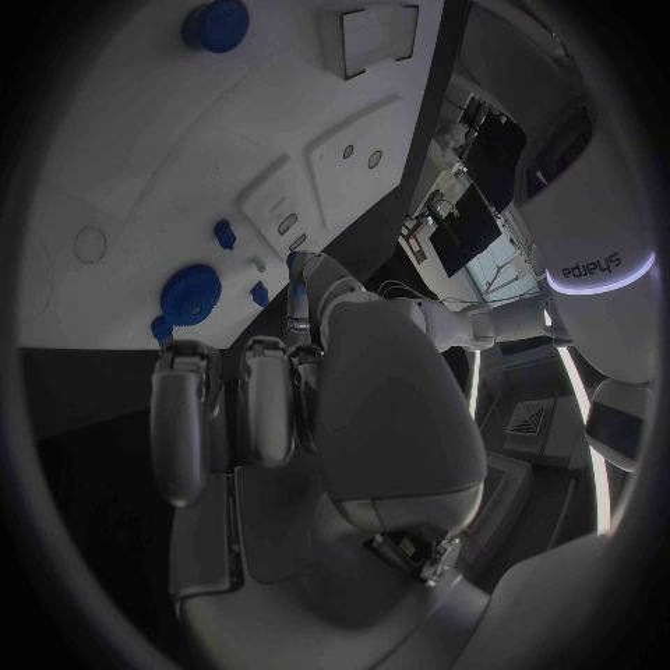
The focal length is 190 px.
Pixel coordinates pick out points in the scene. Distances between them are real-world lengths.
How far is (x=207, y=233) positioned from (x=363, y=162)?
0.552ft

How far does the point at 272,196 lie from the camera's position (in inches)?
5.38

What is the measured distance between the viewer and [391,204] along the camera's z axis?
1.064 feet

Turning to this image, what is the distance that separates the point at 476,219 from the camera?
35.85 inches

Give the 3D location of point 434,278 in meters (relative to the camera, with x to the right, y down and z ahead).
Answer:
(1.849, -0.789, 2.955)

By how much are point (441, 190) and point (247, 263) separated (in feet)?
4.691

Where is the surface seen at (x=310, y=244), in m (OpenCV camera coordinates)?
(-0.026, -0.097, 0.241)

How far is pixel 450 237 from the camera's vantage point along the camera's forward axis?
46.36 inches

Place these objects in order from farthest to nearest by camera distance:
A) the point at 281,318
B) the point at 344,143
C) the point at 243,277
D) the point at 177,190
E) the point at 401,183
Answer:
the point at 281,318 > the point at 401,183 > the point at 243,277 > the point at 344,143 > the point at 177,190

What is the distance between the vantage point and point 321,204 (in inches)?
7.39

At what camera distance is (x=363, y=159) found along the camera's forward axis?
168mm

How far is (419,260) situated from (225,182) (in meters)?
3.456

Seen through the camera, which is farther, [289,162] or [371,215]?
[371,215]

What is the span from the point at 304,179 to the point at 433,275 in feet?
11.306

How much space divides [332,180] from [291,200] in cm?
5.0

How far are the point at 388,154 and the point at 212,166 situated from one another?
19.9 centimetres

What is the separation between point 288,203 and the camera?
0.155 m

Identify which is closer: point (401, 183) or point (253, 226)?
point (253, 226)

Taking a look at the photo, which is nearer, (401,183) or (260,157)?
(260,157)

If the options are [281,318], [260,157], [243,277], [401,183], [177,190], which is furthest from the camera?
[281,318]

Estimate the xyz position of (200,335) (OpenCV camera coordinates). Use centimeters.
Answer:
(-16.8, 0.1, 20.9)

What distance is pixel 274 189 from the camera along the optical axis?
13.2cm

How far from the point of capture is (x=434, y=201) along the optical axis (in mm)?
1127
